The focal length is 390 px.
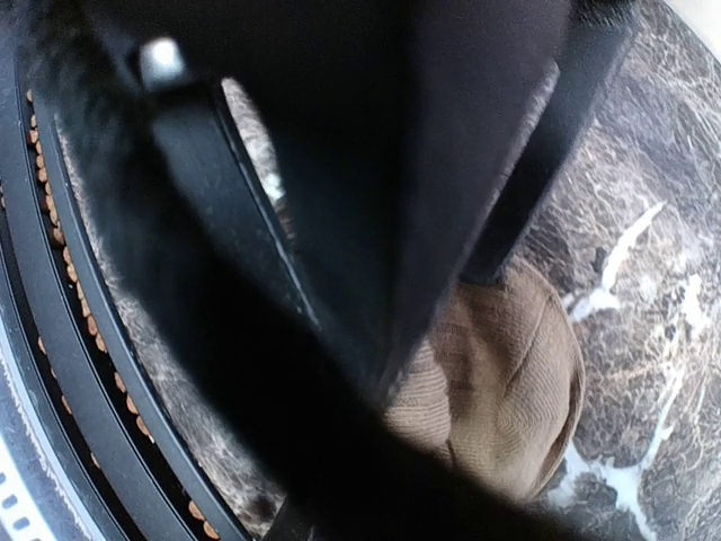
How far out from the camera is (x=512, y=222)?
0.277ft

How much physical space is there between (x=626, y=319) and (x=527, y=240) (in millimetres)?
44

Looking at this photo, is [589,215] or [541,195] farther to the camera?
[589,215]

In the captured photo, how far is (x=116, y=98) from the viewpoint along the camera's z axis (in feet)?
0.407

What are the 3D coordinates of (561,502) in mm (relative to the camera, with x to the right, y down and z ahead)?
(68, 74, 96)

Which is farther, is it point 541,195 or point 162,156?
point 162,156

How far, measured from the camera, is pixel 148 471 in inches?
4.16

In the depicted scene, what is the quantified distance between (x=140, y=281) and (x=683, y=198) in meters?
0.195

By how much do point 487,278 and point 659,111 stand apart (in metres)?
0.109

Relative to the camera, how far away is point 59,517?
0.101 m

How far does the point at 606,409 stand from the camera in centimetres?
9.9

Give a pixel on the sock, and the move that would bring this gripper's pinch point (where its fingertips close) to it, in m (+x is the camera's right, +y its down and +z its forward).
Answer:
(518, 384), offset (0.043, -0.022, -0.003)

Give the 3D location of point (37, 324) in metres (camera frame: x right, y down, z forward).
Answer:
(-0.120, 0.020, 0.114)

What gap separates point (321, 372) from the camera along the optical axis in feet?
0.350

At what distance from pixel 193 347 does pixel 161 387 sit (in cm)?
1.8

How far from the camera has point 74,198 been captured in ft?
0.390

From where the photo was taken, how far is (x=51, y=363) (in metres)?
0.112
